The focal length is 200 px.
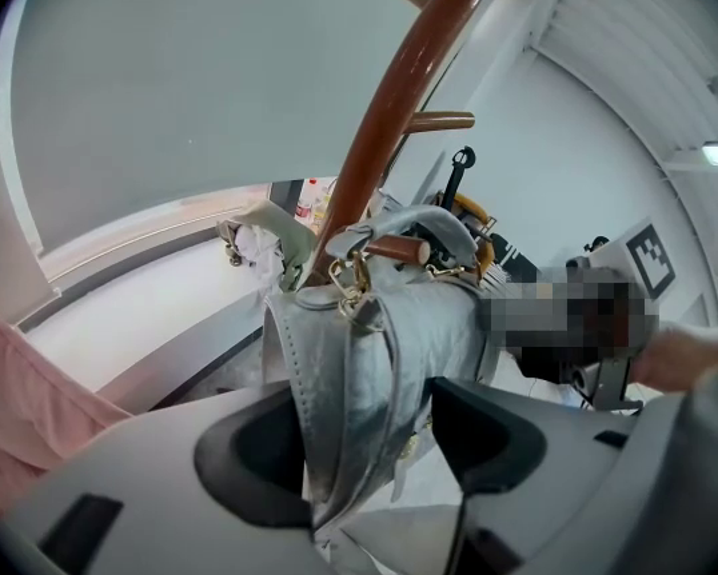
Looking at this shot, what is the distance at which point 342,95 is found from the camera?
55.8 cm

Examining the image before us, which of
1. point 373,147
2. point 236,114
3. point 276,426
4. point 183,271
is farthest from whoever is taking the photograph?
point 183,271

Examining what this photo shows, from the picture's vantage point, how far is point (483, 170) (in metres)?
1.75

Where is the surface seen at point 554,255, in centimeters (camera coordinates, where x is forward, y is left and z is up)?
(176.2, -229.4, 36.9)

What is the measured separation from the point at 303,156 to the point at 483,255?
172.4 cm

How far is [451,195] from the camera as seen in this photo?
1434 mm

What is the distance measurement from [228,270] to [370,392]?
2.264ft

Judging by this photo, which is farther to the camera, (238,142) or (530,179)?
(530,179)

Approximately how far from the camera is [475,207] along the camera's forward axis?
1828 millimetres

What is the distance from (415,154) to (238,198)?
1.24 meters

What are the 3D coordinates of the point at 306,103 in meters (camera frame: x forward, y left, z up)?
(0.492, 0.174, 0.578)

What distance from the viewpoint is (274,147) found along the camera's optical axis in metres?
0.54

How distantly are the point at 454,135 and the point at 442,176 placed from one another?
1.986ft

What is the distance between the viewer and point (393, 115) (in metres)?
0.11

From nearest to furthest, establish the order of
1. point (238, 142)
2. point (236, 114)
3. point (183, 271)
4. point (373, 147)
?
point (373, 147)
point (236, 114)
point (238, 142)
point (183, 271)

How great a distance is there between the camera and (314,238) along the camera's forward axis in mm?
760

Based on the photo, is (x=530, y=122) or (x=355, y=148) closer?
(x=355, y=148)

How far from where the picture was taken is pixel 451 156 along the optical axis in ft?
5.33

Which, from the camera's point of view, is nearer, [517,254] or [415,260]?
[415,260]

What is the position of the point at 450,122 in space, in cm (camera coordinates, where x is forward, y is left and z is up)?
(14.0, -8.1, 15.0)

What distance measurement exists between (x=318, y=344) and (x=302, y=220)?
37.17 inches

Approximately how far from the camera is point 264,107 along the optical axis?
408 mm

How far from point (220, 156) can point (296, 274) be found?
1.411ft
